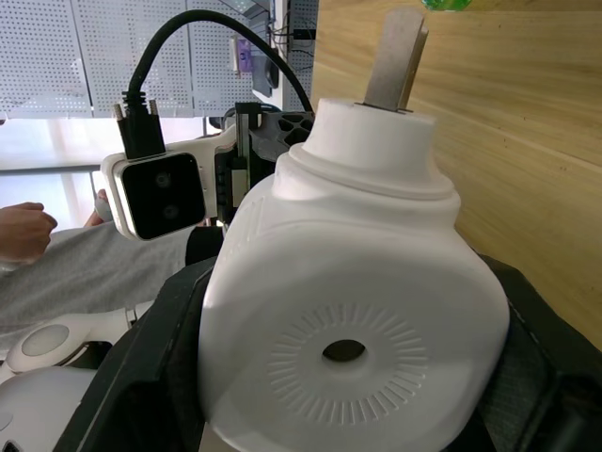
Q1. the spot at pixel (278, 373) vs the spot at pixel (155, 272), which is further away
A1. The spot at pixel (155, 272)

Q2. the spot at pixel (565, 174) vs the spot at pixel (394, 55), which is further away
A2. The spot at pixel (565, 174)

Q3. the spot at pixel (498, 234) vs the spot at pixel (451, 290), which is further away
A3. The spot at pixel (498, 234)

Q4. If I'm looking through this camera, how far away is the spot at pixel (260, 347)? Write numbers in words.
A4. Sixty-seven millimetres

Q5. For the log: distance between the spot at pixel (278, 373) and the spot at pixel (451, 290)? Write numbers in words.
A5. Thirty-five millimetres

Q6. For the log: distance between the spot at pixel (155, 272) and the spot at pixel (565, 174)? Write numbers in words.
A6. Six hundred ninety-seven millimetres

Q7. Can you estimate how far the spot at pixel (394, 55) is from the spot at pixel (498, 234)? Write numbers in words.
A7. Two hundred fifty-nine millimetres

